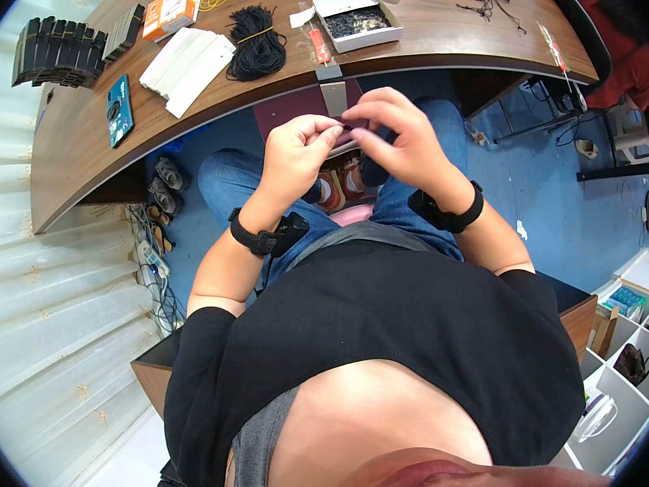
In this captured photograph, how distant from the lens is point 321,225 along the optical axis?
51.2 cm

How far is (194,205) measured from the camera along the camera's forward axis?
42.22 inches

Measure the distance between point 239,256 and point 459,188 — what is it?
0.278 metres

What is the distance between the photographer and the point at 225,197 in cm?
47.5

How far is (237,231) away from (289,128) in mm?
138

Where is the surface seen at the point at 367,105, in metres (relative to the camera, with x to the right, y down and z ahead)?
(0.043, -0.137, 0.221)

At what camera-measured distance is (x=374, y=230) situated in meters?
0.392

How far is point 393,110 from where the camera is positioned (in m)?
0.216

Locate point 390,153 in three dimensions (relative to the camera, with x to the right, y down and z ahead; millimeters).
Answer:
(66, -90, 235)

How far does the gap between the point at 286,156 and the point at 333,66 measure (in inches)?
5.98

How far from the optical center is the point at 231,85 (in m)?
0.289

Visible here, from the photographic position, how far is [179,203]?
42.87 inches

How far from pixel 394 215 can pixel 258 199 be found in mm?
300

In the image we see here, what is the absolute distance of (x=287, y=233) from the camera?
34.3 cm

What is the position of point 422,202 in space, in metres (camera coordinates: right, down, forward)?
(0.135, -0.055, 0.323)

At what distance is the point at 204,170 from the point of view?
1.537 feet

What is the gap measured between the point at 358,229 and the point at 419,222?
0.139 meters
